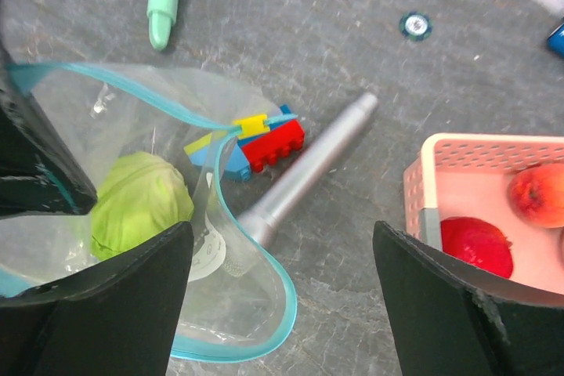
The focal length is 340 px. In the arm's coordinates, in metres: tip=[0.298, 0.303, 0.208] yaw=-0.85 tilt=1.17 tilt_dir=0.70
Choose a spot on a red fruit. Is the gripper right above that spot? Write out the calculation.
Red fruit: at (475, 243)
Spot straight below the gripper: (275, 260)
Offset right in the picture ≈ 0.167 m
Offset up in the picture ≈ 0.010 m
Picture right, in the arm's axes = (cos(yaw), sin(yaw)) = (cos(-0.85), sin(-0.85)) = (0.660, -0.751)
Picture up, in the arm's axes = (-sin(yaw), cos(yaw)) = (0.751, 0.660)
Move = offset right × picture right + offset up × picture up = 0.167 × (0.660, -0.751) + 0.010 × (0.751, 0.660) = (0.118, -0.119) m
Goal = tip + move = (0.298, 0.303) + (0.118, -0.119) = (0.416, 0.184) m
Distance to move = √(0.118² + (-0.119)²) = 0.168 m
Lined up (within 0.02 m)? 0.168 ≥ 0.02, so no
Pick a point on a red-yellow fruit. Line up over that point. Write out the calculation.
Red-yellow fruit: at (552, 188)
Spot straight below the gripper: (275, 260)
Offset right in the picture ≈ 0.252 m
Offset up in the picture ≈ 0.061 m
Picture right, in the arm's axes = (cos(yaw), sin(yaw)) = (cos(-0.85), sin(-0.85)) = (0.660, -0.751)
Picture up, in the arm's axes = (-sin(yaw), cos(yaw)) = (0.751, 0.660)
Move = offset right × picture right + offset up × picture up = 0.252 × (0.660, -0.751) + 0.061 × (0.751, 0.660) = (0.212, -0.149) m
Goal = tip + move = (0.298, 0.303) + (0.212, -0.149) = (0.510, 0.154) m
Distance to move = √(0.212² + (-0.149)²) = 0.259 m
Lined up to begin with (within 0.02 m)? 0.259 ≥ 0.02, so no
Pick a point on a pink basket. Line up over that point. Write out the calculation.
Pink basket: at (457, 178)
Spot straight below the gripper: (275, 260)
Offset right in the picture ≈ 0.197 m
Offset up in the picture ≈ 0.088 m
Picture right, in the arm's axes = (cos(yaw), sin(yaw)) = (cos(-0.85), sin(-0.85)) = (0.660, -0.751)
Picture up, in the arm's axes = (-sin(yaw), cos(yaw)) = (0.751, 0.660)
Move = offset right × picture right + offset up × picture up = 0.197 × (0.660, -0.751) + 0.088 × (0.751, 0.660) = (0.196, -0.090) m
Goal = tip + move = (0.298, 0.303) + (0.196, -0.090) = (0.494, 0.213) m
Distance to move = √(0.196² + (-0.090)²) = 0.216 m
Lined up to begin with (within 0.02 m)? 0.216 ≥ 0.02, so no
